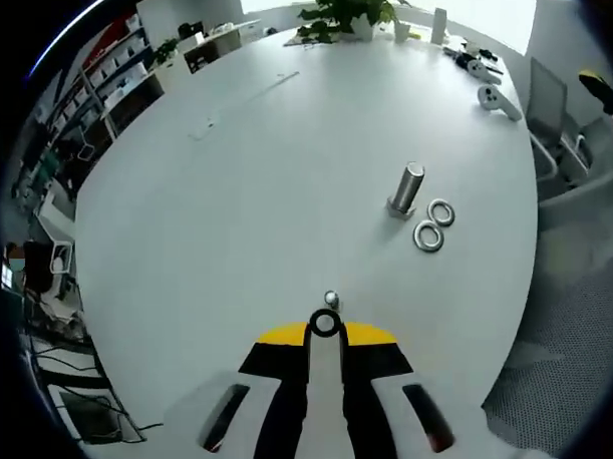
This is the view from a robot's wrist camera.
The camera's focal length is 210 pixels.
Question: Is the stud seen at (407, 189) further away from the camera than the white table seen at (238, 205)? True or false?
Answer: False

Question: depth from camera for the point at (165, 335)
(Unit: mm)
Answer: Depth: 194 mm.

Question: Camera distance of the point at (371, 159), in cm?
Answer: The depth is 25.3 cm.

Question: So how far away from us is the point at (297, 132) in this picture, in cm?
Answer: The depth is 29.8 cm.

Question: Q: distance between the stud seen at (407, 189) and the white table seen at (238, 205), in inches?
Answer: approx 7.6 in

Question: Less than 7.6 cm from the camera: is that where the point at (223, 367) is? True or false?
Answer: False

